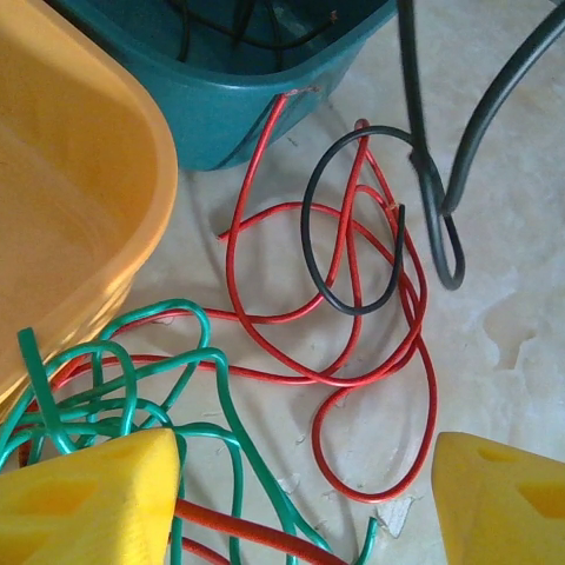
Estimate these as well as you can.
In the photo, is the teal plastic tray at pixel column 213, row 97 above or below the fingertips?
Above.
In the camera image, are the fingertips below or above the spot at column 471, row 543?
Above.
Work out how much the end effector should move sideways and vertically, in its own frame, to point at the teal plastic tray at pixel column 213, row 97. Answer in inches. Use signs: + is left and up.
(1.2, 2.4)
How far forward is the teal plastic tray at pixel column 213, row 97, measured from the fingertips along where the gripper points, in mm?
96
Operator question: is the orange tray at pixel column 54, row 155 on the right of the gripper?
No.
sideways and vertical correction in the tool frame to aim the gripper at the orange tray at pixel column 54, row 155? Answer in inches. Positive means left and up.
(3.9, 1.5)
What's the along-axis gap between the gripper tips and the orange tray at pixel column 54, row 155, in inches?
4.5
